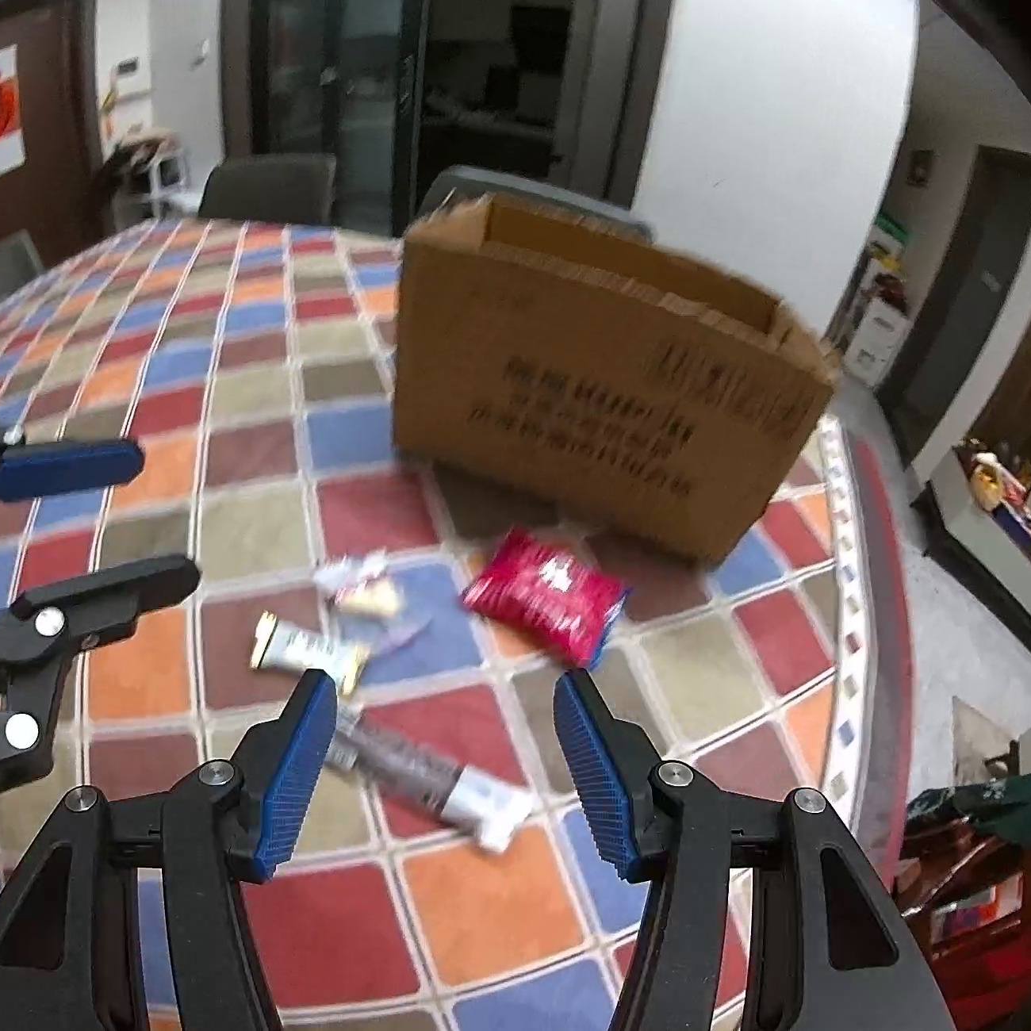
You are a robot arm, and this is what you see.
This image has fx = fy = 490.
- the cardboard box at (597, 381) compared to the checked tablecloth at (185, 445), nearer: The cardboard box
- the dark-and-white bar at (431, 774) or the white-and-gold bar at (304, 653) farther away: The white-and-gold bar
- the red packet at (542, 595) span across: 5 centimeters
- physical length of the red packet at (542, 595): 8 centimeters
